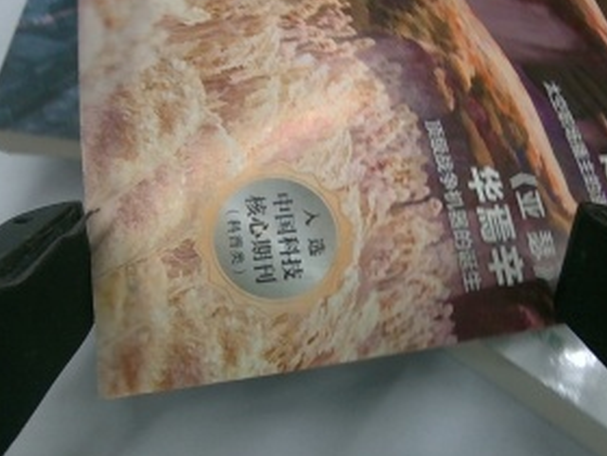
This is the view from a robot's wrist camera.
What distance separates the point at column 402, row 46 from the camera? That's 10.0 cm.
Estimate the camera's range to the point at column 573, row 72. About 10.5 cm.
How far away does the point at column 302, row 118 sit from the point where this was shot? The camera is 9.2 cm from the point at column 302, row 118.
